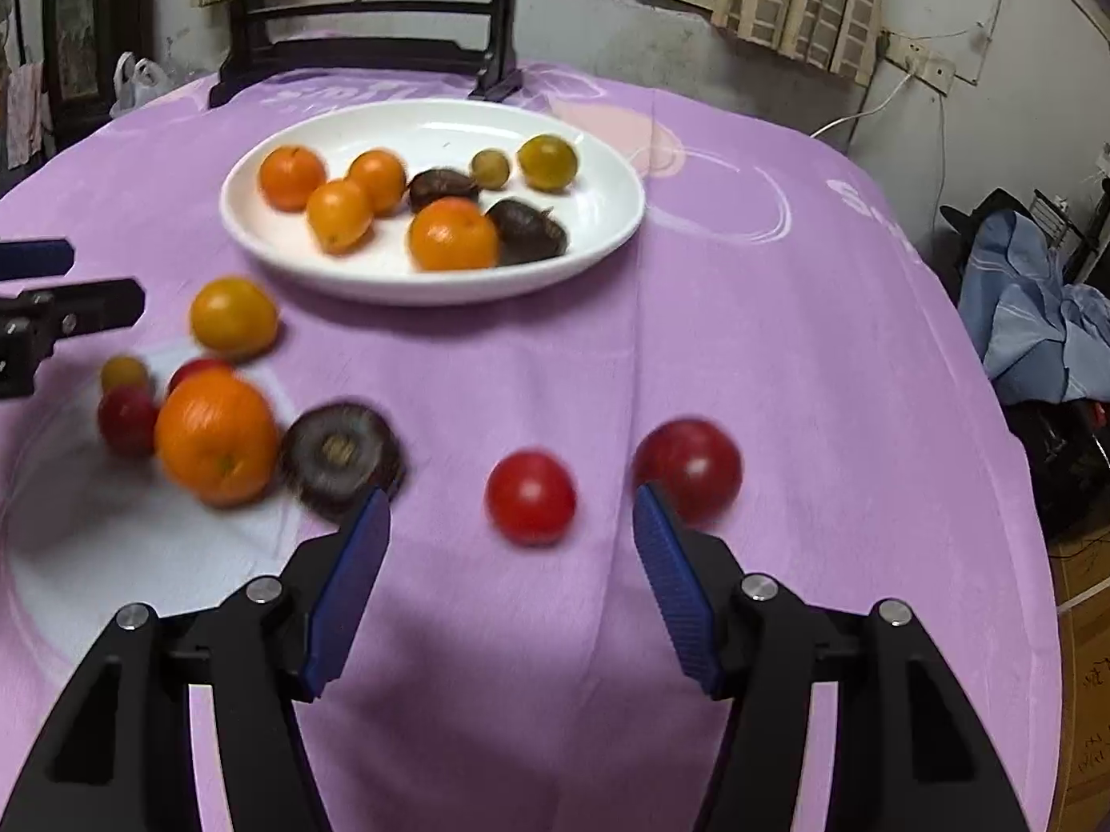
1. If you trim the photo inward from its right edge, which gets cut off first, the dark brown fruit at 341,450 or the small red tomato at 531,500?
the small red tomato
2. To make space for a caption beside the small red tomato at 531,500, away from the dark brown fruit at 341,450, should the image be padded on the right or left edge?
right
